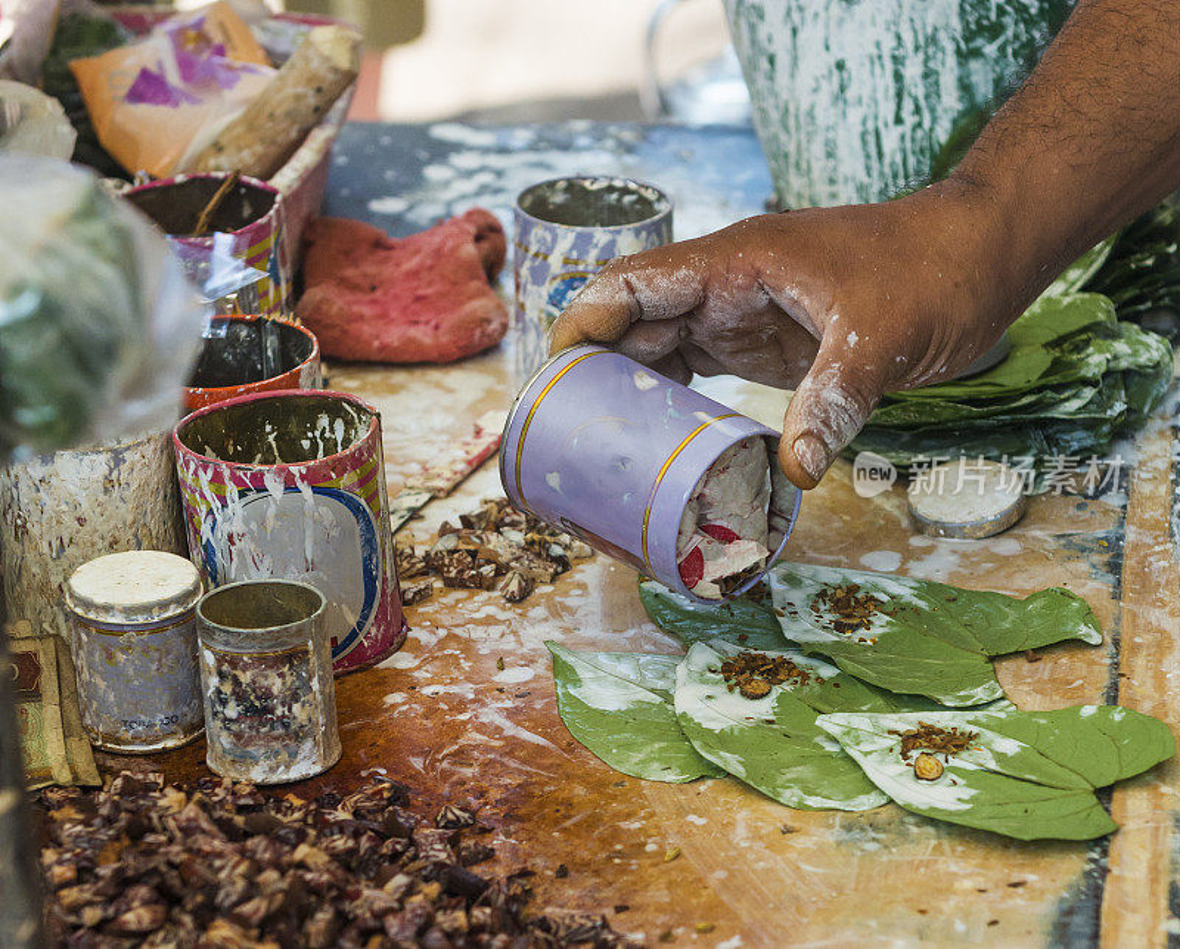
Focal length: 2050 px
Out of the metal lid near (133, 588) and the dried betel nut pile near (488, 555), closest to the camera is the metal lid.
Out of the painted tin container near (624, 458) and the point at (403, 368), closest to the camera is the painted tin container near (624, 458).
distance from the metal lid near (133, 588) to the painted tin container near (624, 458) is roughly 6.1 inches
In the real scene, the dried betel nut pile near (488, 555) and the point at (403, 368) are separated by 6.6 inches, point to point.
Seen from the camera, the paper wrapper near (49, 712) lies at a depth of 25.0 inches.
In camera coordinates, the jar with metal lid near (136, 650) has a depth of 24.5 inches.
The point at (155, 669) lies at roughly 24.7 inches from the camera.
